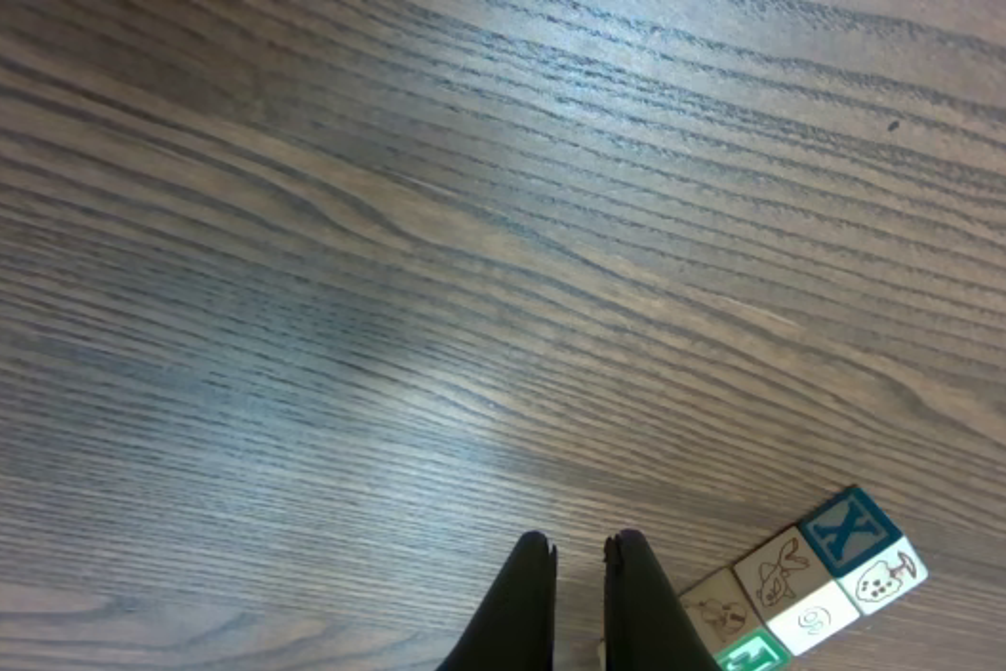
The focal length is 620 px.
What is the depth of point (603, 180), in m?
0.171
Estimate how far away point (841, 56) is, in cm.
16.9
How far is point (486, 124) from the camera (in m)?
0.158
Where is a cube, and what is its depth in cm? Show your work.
Position in the image: (801, 601)
Opposite edges: (763, 614), (827, 569)
Span in pixels = sqrt((827 - 763)^2 + (614 - 569)^2) = 78 px
Real span: about 3.0 cm
Distance = focal length * real span / span in pixels = 620 * 3.0 / 78 = 23.8 cm
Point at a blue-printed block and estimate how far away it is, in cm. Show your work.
Position in the image: (850, 532)
Opposite edges: (818, 553), (878, 509)
Span in pixels = sqrt((878 - 818)^2 + (553 - 509)^2) = 74 px
Real span: about 2.8 cm
Distance = focal length * real span / span in pixels = 620 * 2.8 / 74 = 23.5 cm
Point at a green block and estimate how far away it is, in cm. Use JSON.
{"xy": [753, 658], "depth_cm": 23.8}
